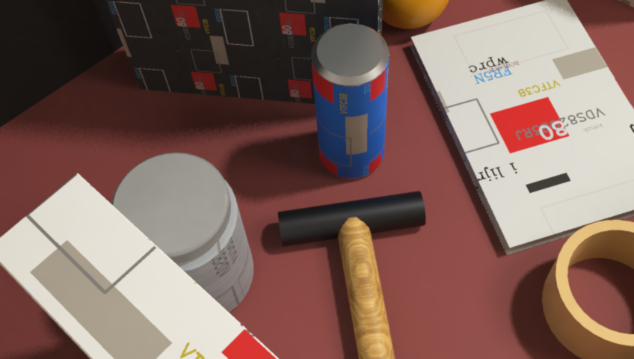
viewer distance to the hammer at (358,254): 59.3 centimetres
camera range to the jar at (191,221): 50.8 centimetres
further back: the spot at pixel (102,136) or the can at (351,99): the spot at pixel (102,136)
